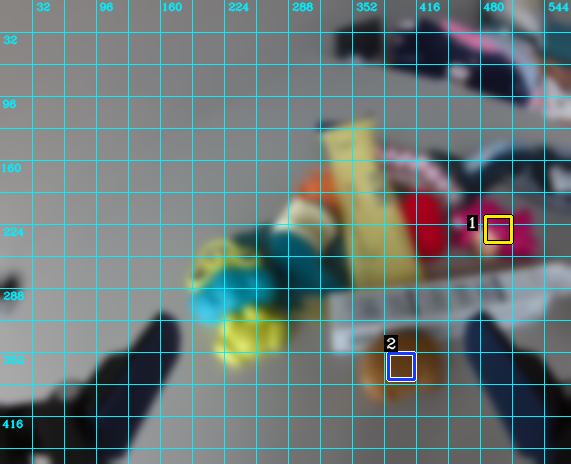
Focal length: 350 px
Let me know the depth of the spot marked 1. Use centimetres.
19.9
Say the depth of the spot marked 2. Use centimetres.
15.9
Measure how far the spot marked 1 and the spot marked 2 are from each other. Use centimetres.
11.5
